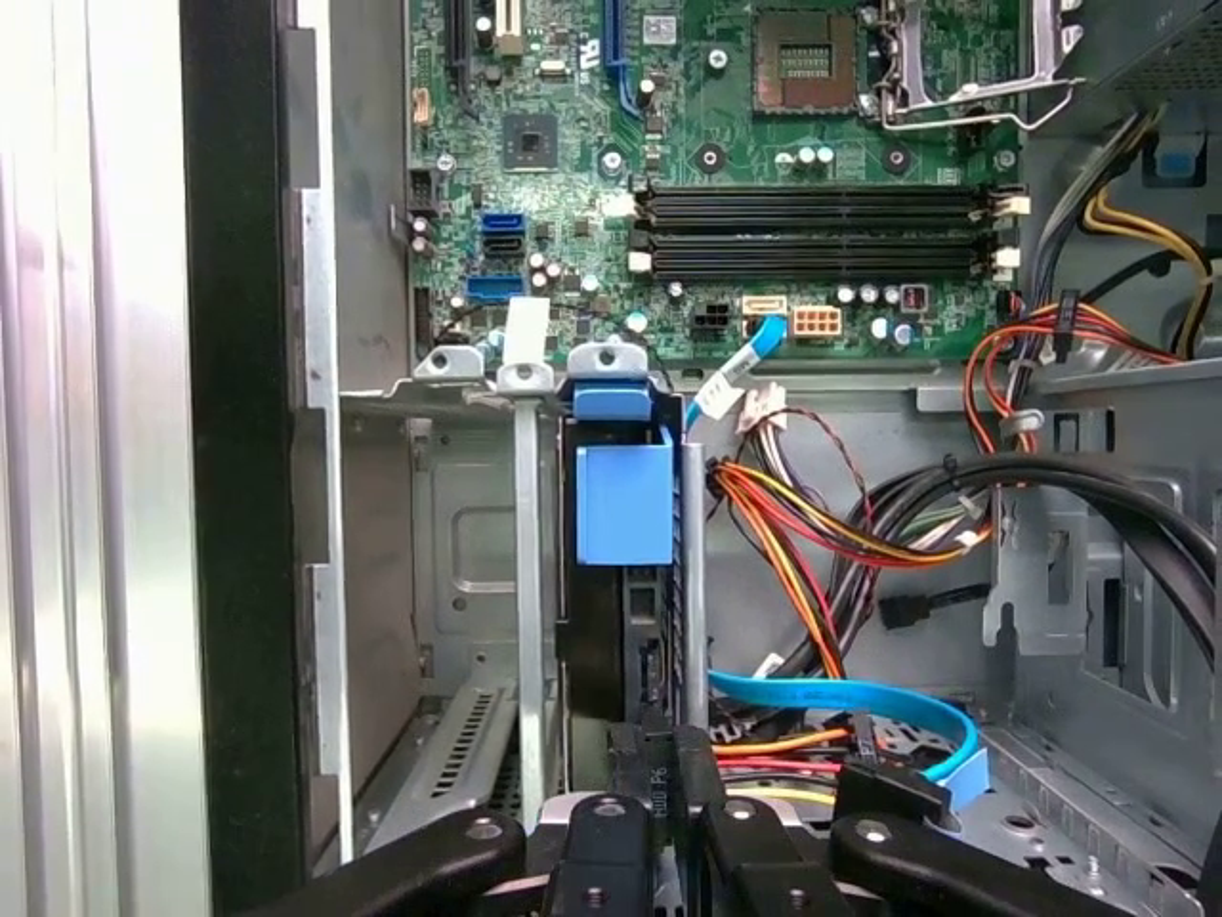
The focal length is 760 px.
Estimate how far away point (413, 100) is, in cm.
29.8
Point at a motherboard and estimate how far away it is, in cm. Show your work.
Position in the image: (680, 170)
Endpoints: (409, 182), (1012, 182)
Apparent size = 1012 - 409 = 603 px
True size ≈ 24.0 cm
Distance = focal length * true size / apparent size = 760 * 24.0 / 603 = 30.2 cm
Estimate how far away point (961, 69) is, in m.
0.300
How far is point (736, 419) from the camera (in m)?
0.315
